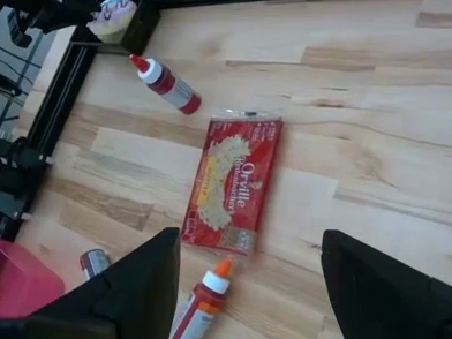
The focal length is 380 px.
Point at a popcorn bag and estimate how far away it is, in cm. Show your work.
Location: (241, 145)
Edge pixels: (215, 249), (247, 112)
Span in pixels = √((247 − 215)² + (249 − 112)²) = 141 px
Physical span ≈ 17.2 cm
Distance = focal length × physical span ÷ span in pixels = 380 × 17.2 ÷ 141 = 46.4 cm
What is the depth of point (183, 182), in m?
0.50
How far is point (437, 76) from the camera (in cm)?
36.6
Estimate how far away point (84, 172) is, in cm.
62.1
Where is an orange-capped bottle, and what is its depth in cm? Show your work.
Location: (197, 310)
Edge pixels: (188, 299), (215, 315)
Span in pixels = √((215 − 188)² + (315 − 299)²) = 31 px
Physical span ≈ 3.4 cm
Distance = focal length × physical span ÷ span in pixels = 380 × 3.4 ÷ 31 = 41.7 cm
